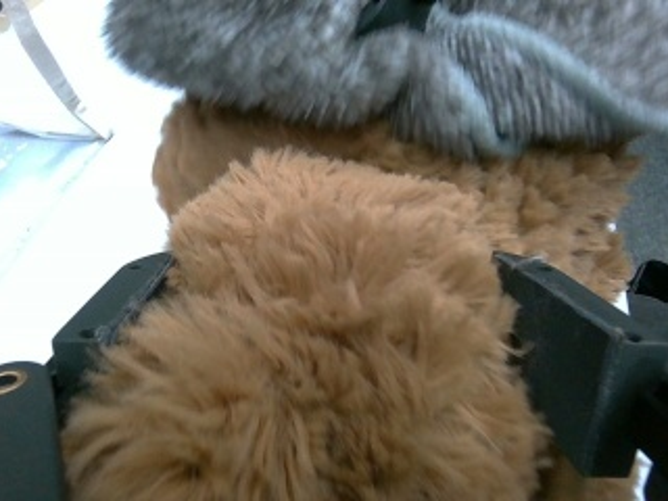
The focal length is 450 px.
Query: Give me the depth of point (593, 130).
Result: 5.1 in.
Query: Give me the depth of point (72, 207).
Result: 10.3 in.
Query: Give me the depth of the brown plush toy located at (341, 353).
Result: 2.8 in.
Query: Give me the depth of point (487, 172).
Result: 4.5 in.
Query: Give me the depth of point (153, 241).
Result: 9.5 in.
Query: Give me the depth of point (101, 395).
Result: 2.5 in.
